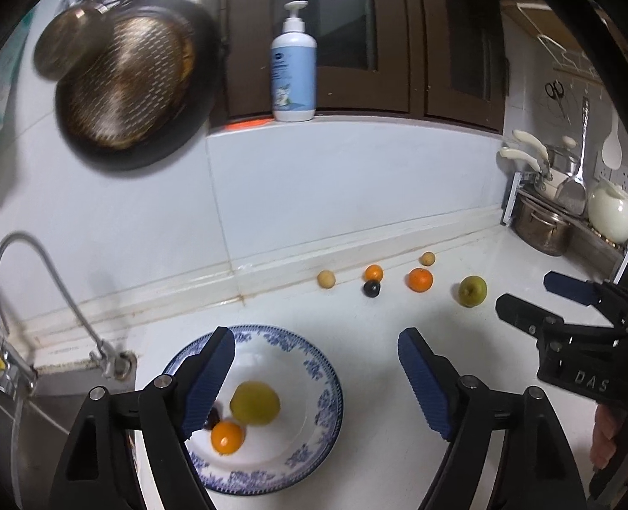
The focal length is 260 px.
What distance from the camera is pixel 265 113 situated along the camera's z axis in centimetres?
33.7

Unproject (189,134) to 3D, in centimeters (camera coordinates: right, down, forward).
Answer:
(-14.4, -14.0, 24.6)

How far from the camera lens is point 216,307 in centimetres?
37.2

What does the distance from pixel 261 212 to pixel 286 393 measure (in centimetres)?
23.7

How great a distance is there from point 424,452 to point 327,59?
54.3 centimetres

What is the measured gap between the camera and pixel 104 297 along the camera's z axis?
0.302 metres

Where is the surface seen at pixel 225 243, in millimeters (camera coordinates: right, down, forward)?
(-127, -17, 351)

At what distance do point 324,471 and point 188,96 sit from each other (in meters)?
0.395

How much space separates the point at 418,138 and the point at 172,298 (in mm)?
474

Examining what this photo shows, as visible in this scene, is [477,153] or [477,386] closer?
[477,386]

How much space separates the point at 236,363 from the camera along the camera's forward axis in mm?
281

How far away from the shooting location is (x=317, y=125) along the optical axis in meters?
0.311

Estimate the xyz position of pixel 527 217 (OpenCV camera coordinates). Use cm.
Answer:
(55.5, -10.3, 48.7)

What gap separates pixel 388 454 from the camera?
0.605ft

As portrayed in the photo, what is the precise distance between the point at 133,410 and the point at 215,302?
334 millimetres

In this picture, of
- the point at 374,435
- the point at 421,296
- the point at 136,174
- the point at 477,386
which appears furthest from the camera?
the point at 421,296

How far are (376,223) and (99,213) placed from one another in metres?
0.441

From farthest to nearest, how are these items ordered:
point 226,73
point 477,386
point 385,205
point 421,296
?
point 385,205 > point 421,296 > point 226,73 > point 477,386

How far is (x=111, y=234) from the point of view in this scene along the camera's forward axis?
0.885 ft

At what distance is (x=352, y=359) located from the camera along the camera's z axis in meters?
0.290

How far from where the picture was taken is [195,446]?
0.185 metres

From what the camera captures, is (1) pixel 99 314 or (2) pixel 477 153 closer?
(1) pixel 99 314

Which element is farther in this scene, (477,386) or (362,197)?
(362,197)
